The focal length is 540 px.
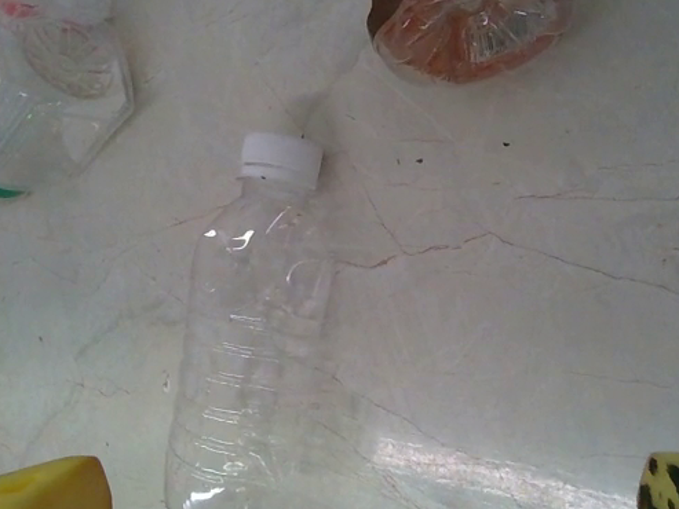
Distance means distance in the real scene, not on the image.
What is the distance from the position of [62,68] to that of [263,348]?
16.7 centimetres

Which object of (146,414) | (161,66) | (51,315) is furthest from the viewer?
(51,315)

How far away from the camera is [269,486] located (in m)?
0.26

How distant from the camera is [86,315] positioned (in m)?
0.35

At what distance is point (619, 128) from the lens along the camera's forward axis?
0.544ft

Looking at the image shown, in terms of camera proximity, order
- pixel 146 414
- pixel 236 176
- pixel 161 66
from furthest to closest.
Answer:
pixel 146 414
pixel 161 66
pixel 236 176

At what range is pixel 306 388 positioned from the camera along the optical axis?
0.802ft

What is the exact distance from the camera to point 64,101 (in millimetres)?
265

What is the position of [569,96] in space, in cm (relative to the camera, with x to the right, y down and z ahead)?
(7.5, -5.1, 17.4)

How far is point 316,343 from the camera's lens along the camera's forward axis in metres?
0.24

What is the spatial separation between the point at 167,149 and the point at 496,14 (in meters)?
0.20

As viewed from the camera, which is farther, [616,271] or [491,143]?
[491,143]

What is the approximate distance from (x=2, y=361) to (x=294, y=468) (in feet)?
0.96

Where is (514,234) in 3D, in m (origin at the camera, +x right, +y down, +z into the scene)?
(0.061, -0.007, 0.186)

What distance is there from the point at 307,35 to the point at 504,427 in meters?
0.18

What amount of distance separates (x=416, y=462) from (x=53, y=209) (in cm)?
29.1

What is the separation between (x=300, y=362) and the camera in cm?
24.6

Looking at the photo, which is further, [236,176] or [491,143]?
[236,176]

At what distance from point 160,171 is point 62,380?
0.576ft

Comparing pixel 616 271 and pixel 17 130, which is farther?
pixel 17 130

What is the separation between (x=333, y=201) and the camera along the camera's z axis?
23.1cm

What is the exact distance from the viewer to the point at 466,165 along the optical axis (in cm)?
19.6

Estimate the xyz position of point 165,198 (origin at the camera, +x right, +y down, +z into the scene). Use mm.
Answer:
(-93, -30, 297)
